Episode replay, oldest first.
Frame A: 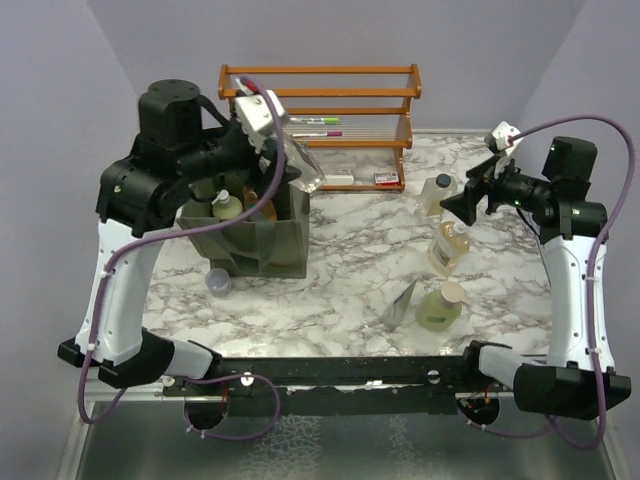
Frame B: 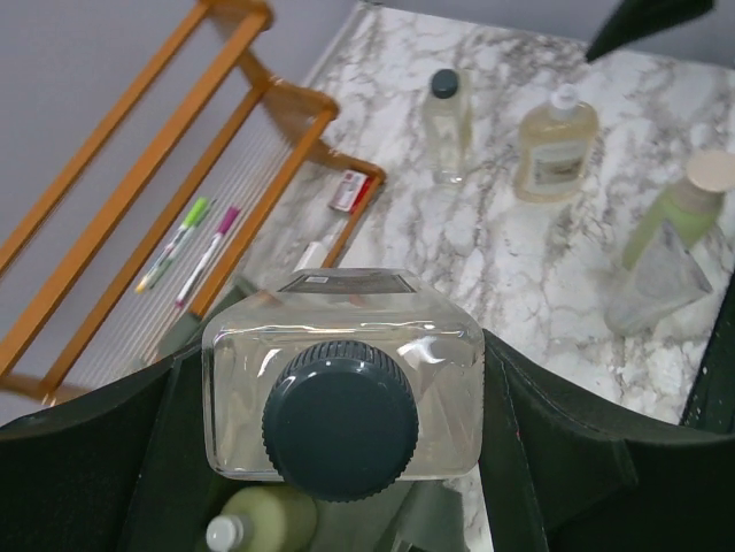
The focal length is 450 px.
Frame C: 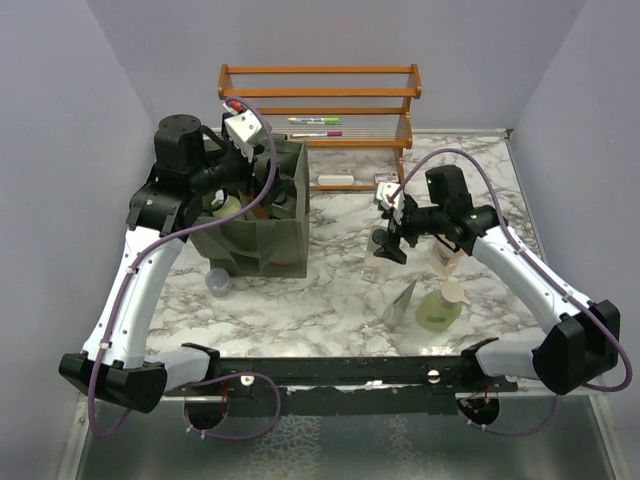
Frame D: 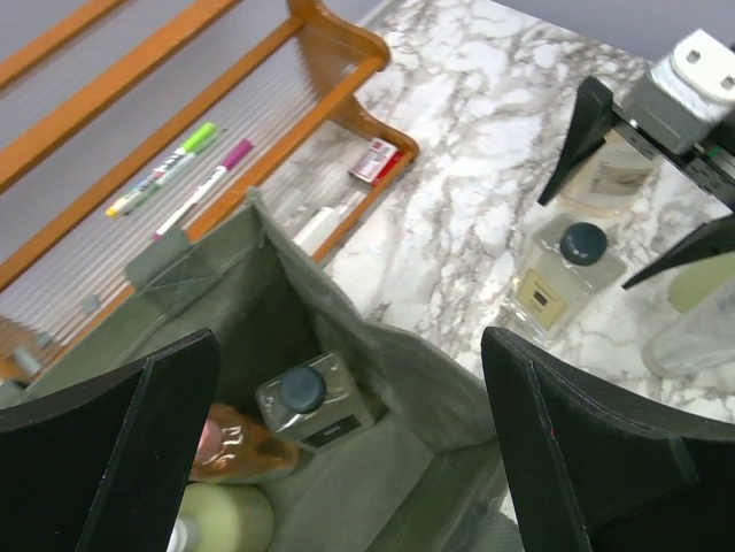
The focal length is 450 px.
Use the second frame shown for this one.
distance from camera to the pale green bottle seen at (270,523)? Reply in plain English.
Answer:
Measured from the camera, the pale green bottle seen at (270,523) is 45.3 centimetres away.
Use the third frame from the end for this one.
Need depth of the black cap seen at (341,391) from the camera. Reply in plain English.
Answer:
Looking through the camera, the black cap seen at (341,391) is about 9.7 centimetres away.
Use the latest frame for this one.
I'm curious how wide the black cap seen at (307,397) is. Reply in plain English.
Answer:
Measured across, the black cap seen at (307,397) comes to 3.5 centimetres.
